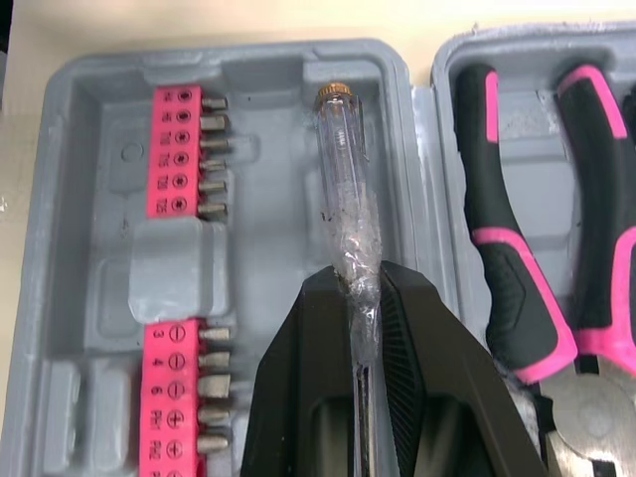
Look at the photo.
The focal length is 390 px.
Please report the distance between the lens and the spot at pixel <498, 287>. ~4.4 inches
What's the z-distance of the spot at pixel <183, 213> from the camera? ~4.7 inches
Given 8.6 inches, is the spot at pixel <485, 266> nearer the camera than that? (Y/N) Y
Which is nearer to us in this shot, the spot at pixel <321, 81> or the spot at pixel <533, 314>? the spot at pixel <533, 314>
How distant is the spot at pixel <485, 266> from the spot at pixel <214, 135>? ~3.8 inches
